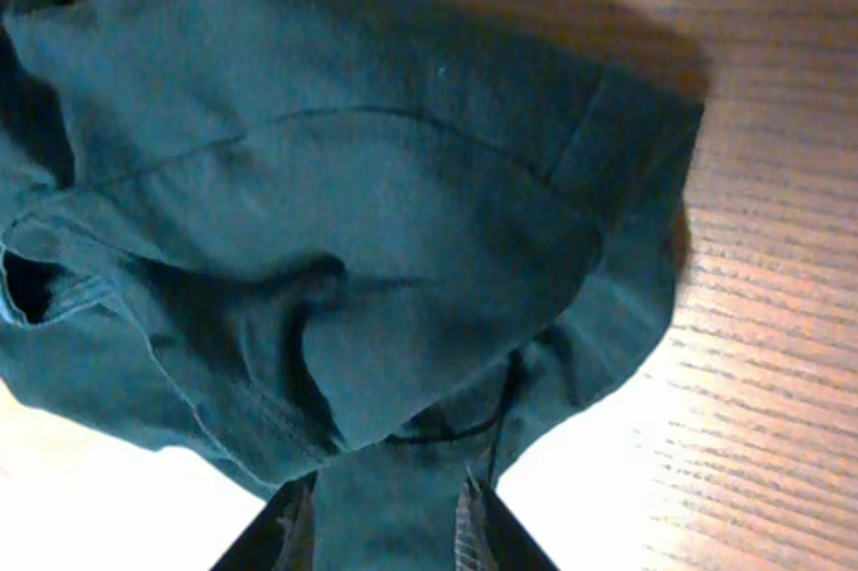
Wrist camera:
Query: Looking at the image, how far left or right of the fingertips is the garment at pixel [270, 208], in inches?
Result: 1 in left
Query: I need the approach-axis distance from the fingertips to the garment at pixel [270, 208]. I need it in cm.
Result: 7 cm
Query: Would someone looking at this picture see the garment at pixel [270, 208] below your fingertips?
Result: no
